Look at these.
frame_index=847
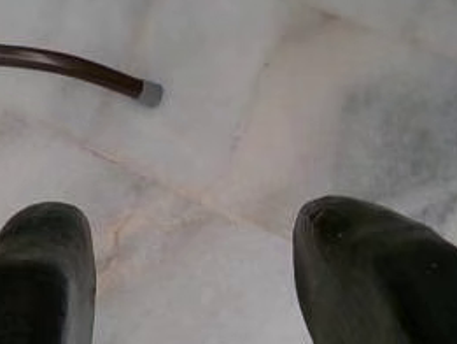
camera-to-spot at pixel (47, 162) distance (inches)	30
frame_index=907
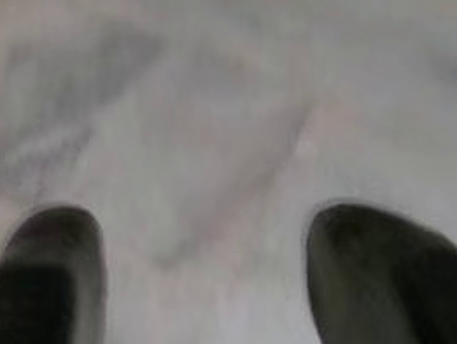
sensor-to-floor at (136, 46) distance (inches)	33
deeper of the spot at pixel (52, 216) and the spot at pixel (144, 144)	spot at pixel (144, 144)
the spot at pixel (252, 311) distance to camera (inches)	28
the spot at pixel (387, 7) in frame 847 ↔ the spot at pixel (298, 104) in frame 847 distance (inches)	6
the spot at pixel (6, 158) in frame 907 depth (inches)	31
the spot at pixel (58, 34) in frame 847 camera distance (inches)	32
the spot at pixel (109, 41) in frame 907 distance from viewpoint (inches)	33
